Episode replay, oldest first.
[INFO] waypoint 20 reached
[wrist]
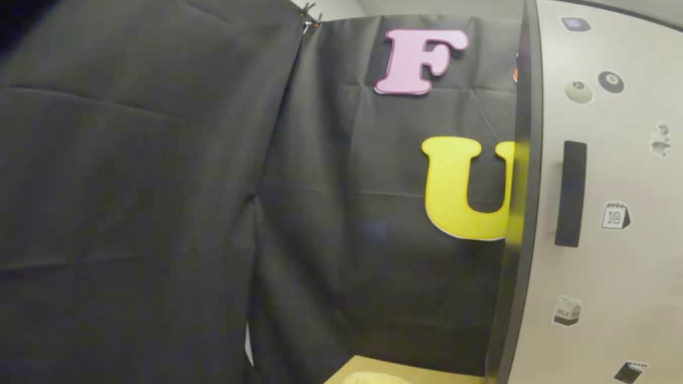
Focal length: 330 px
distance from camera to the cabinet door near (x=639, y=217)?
0.283 m.

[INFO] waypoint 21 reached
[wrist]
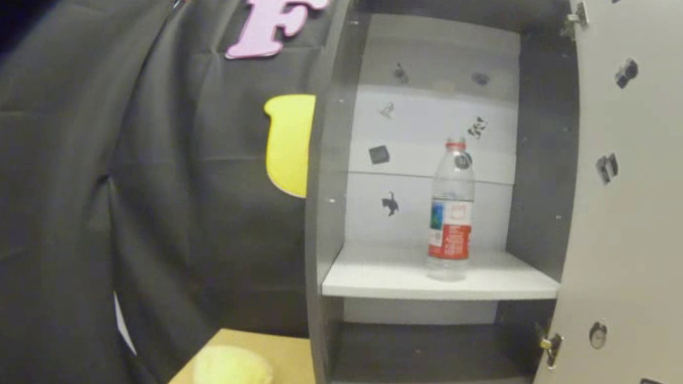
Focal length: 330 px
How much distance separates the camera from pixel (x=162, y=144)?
I'd estimate 0.883 m.

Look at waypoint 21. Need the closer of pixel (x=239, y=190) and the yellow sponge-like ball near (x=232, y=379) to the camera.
the yellow sponge-like ball near (x=232, y=379)

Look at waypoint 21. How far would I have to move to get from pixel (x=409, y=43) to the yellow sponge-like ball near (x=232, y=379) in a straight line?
It's about 0.895 m.

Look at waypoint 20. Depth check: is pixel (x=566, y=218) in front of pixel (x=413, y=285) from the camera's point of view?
yes

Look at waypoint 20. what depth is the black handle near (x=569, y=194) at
The camera is 0.325 m from the black handle near (x=569, y=194).

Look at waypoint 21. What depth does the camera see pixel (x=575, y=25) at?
About 0.355 m.

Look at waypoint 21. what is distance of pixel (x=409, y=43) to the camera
Depth: 0.686 m.

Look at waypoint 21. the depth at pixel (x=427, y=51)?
That's 0.681 m.

